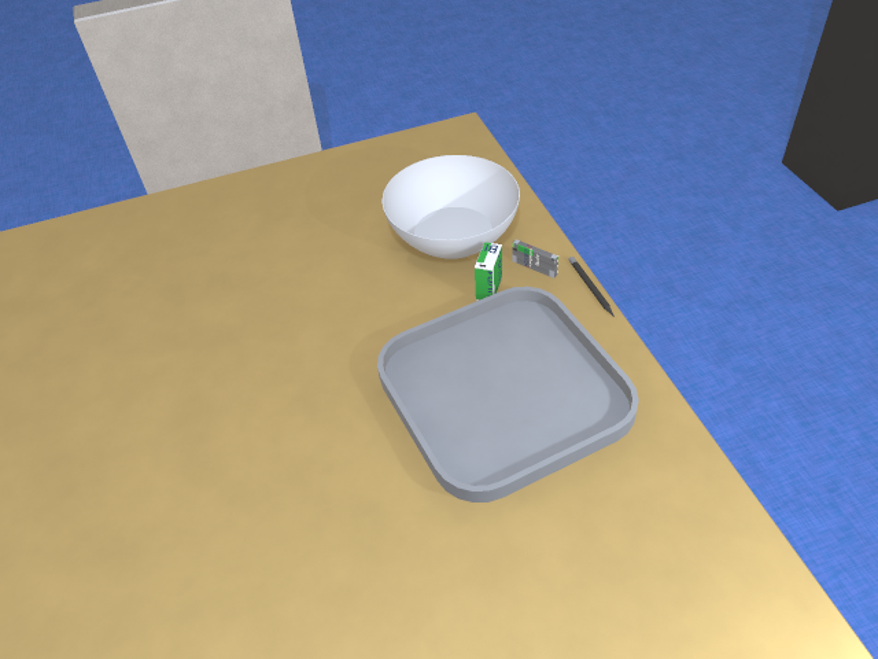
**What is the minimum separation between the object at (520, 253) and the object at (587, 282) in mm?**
23

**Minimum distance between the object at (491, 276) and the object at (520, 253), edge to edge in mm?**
33

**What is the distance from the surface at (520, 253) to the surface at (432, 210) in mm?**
160

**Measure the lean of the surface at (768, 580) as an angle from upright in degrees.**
90

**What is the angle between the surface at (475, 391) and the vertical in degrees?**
90

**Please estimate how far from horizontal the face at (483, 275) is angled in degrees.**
89

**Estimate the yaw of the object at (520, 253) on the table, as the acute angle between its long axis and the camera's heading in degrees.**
50

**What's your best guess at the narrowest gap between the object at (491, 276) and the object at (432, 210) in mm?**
5

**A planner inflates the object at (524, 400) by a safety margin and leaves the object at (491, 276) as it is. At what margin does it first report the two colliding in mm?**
6

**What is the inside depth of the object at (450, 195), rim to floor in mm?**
61

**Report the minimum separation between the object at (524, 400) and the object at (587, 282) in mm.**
48

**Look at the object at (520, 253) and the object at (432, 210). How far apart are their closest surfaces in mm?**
17

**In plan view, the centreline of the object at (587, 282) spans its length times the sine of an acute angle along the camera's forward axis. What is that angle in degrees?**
70

